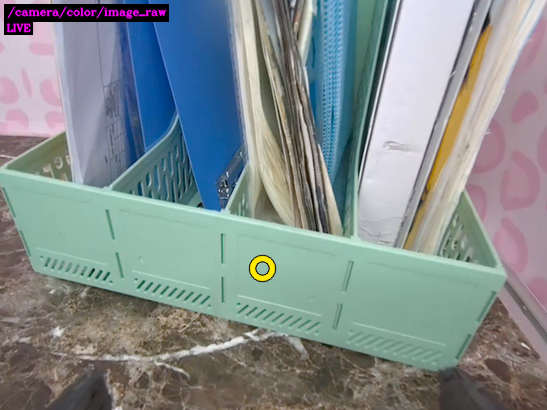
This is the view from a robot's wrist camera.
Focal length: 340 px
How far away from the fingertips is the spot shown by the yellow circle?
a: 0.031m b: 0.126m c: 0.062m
b
